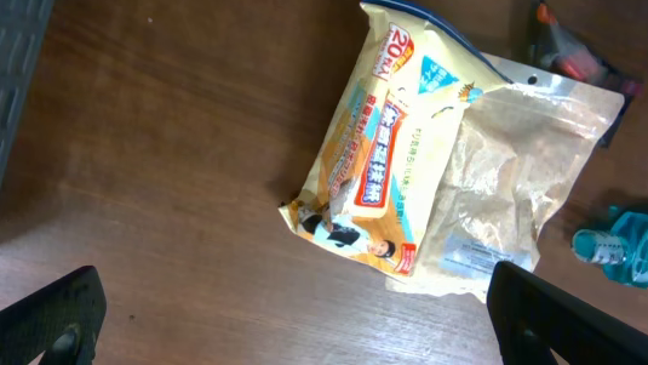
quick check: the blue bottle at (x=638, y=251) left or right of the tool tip right
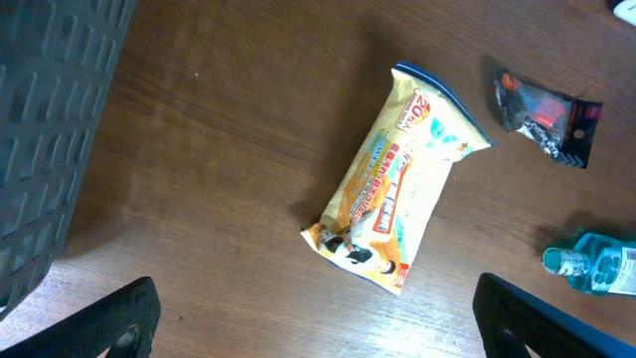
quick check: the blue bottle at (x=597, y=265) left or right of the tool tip right
